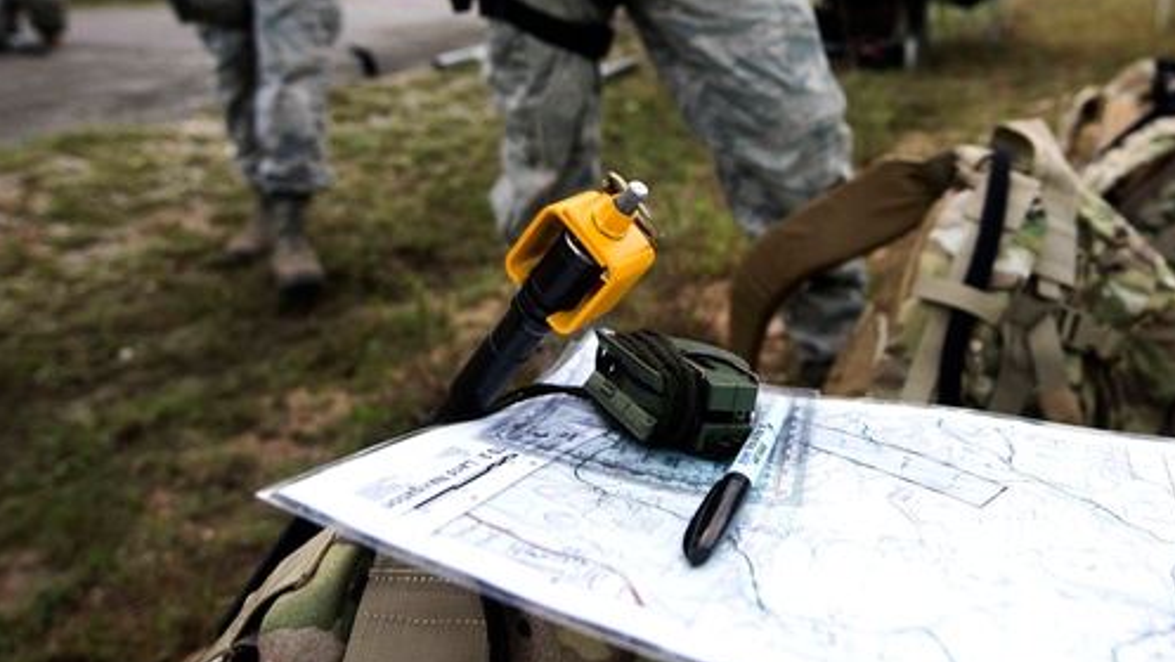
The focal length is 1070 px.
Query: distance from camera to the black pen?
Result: 68.2 cm
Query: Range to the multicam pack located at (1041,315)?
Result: 108.5 cm
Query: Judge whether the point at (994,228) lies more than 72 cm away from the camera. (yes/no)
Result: yes
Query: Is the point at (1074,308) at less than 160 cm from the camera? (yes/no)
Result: yes
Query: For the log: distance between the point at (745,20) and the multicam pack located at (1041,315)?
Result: 55.9 cm
